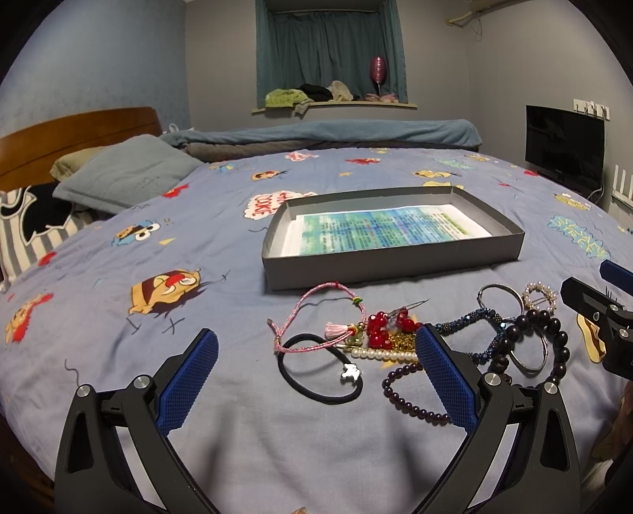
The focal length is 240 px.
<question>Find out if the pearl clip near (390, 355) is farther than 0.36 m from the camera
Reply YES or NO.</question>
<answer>NO</answer>
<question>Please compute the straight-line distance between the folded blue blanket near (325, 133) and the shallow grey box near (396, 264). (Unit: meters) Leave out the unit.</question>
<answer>1.105</answer>
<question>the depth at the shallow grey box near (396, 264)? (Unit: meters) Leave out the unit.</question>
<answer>0.215</answer>
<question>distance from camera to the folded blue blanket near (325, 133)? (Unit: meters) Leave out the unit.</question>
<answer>1.109</answer>
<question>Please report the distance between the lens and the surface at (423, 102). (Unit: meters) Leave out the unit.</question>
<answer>1.897</answer>
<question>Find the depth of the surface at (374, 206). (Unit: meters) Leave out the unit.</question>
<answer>0.378</answer>
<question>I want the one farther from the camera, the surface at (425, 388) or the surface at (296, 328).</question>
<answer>surface at (296, 328)</answer>
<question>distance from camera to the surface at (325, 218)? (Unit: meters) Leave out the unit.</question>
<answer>0.371</answer>
